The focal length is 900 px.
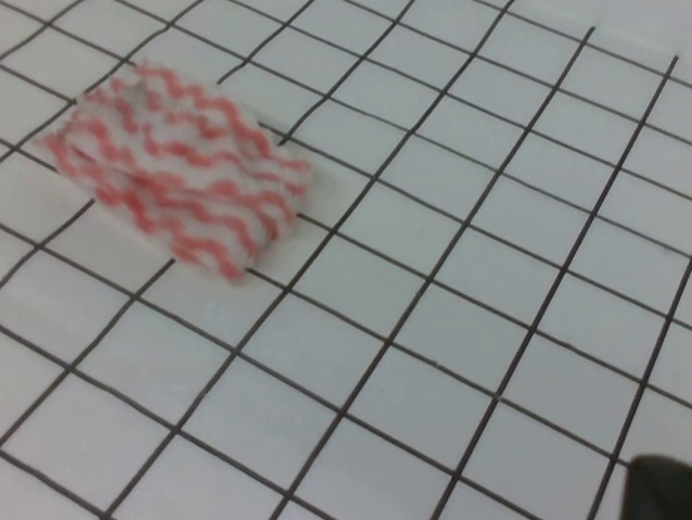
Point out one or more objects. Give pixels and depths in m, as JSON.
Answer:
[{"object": "towel", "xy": [177, 172], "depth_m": 0.383}]

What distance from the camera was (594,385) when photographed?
0.357 meters

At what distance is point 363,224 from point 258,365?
0.086m

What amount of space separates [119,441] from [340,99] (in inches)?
8.02

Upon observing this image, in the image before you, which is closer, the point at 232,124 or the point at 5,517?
the point at 5,517

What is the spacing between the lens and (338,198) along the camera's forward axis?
1.310 ft

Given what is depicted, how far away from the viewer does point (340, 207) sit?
396 millimetres

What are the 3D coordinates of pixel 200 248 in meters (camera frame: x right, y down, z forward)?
(-0.060, -0.005, 0.367)

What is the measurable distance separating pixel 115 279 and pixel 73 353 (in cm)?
3.7

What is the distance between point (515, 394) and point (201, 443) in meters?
0.122

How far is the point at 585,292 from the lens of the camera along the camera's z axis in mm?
388

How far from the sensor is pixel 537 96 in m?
0.463

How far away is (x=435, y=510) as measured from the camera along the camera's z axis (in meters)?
0.317

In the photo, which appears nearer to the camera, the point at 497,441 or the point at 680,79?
the point at 497,441

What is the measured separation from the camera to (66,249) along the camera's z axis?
0.361 m

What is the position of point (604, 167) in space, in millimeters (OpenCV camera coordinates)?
(124, -44, 437)

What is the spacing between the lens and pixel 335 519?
309 mm
